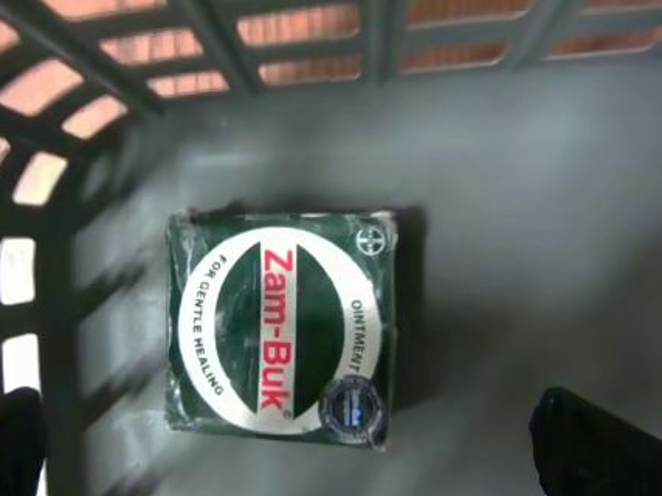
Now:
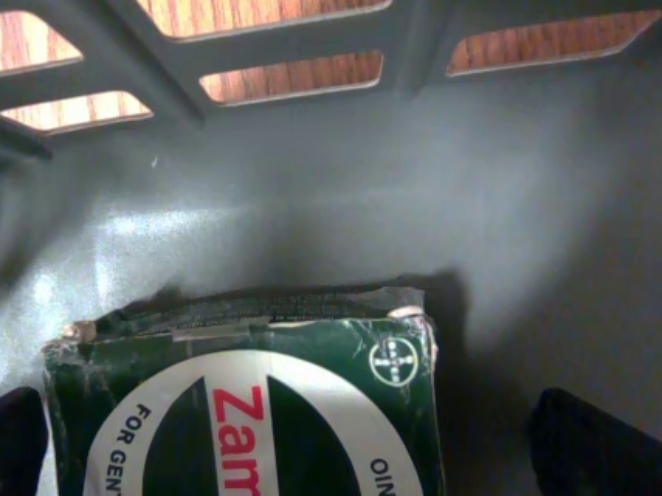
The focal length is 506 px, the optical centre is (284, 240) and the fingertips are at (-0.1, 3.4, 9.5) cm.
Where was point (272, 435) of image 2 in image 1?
[296, 280]
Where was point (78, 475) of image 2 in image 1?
[179, 294]
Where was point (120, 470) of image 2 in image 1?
[204, 294]
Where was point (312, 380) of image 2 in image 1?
[323, 249]
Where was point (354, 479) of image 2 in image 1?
[341, 312]
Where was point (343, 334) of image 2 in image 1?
[343, 223]
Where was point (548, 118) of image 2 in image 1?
[468, 104]
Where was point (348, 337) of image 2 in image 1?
[346, 225]
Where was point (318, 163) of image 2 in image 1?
[325, 127]
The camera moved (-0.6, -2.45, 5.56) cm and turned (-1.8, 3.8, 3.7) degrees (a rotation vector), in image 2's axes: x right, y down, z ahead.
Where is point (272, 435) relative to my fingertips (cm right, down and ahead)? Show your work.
Same point in image 1: (296, 280)
Lens distortion: small
With the camera's turn undone = (296, 280) rotated by (1.8, -3.8, -3.7) degrees = (264, 264)
Parallax in y = 264 - 435 = -171 px
Pixels from centre = 264 - 240 = 24 px
Depth = (focal length * move down - pixels from centre * move ahead) / parallax = (506 * (-2.45) - 24 * 5.56) / (-171) = (-1239.7 - 133.44) / (-171) = -1373.14 / (-171) = 8.0 cm
Right of the camera = (x - centre x) * depth / focal length = (272 - 284) * 8.0 / 506 = -0.2 cm
Down from the camera = (y - centre y) * depth / focal length = (435 - 240) * 8.0 / 506 = 3.1 cm
Offset = (right, down, depth) - fingertips = (-0.2, 3.1, 8.0) - (-0.1, 3.4, 9.5) = (-0.1, -0.3, -1.5) cm
Is that point where the fingertips would close? yes
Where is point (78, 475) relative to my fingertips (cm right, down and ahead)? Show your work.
Same point in image 1: (179, 294)
Lens distortion: small
With the camera's turn undone = (179, 294) rotated by (1.8, -3.8, -3.7) degrees = (147, 287)
Parallax in y = 287 - 475 = -188 px
Pixels from centre = 287 - 240 = 47 px
Depth = (focal length * move down - pixels from centre * move ahead) / parallax = (506 * (-2.45) - 47 * 5.56) / (-188) = (-1239.7 - 261.32) / (-188) = -1501.02 / (-188) = 8.0 cm
Right of the camera = (x - centre x) * depth / focal length = (78 - 284) * 8.0 / 506 = -3.3 cm
Down from the camera = (y - centre y) * depth / focal length = (475 - 240) * 8.0 / 506 = 3.7 cm
Offset = (right, down, depth) - fingertips = (-3.3, 3.7, 8.0) - (-0.1, 3.4, 9.5) = (-3.2, 0.3, -1.5) cm
Is that point where the fingertips would close? maybe
